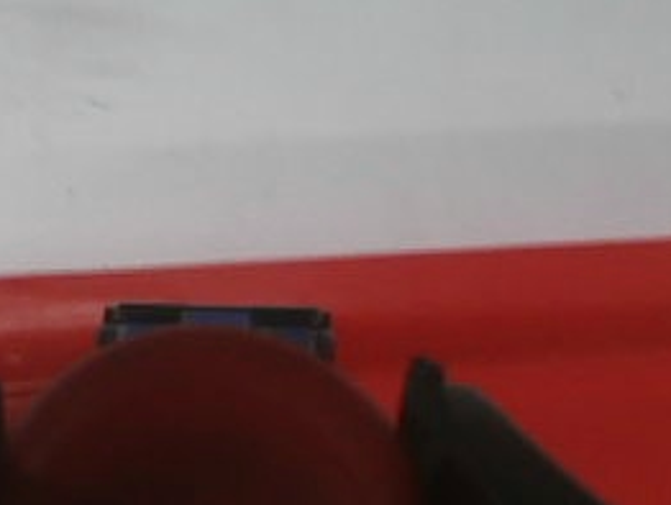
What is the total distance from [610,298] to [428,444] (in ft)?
0.560

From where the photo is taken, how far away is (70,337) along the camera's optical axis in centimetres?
24.4

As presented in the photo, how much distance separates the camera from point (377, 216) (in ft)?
0.968

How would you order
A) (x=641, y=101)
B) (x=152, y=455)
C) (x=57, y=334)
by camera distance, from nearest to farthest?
(x=152, y=455), (x=57, y=334), (x=641, y=101)

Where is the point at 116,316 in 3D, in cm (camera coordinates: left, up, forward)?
(3.9, -1.1, 22.2)

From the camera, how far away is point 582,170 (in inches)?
12.24

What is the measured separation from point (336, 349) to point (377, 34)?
0.265 feet

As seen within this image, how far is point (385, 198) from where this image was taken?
0.296m

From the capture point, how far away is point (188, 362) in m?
0.104

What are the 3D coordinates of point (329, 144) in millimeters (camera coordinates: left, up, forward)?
(1, 25, 295)

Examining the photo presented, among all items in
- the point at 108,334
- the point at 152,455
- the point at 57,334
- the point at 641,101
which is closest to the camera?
the point at 152,455

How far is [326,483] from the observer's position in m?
0.101

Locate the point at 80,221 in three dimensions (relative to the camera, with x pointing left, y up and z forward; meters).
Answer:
(0.057, 0.007, 0.276)

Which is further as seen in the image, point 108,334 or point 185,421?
point 108,334

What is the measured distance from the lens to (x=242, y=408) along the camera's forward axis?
102 mm

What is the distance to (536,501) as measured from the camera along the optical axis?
96mm

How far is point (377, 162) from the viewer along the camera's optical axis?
0.975 ft

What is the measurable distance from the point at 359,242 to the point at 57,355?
0.263ft

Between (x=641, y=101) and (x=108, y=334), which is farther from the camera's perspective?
(x=641, y=101)

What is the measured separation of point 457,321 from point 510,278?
0.014 m

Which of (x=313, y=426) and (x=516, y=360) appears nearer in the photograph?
(x=313, y=426)

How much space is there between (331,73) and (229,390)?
203 millimetres

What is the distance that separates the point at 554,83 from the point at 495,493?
22.7 centimetres
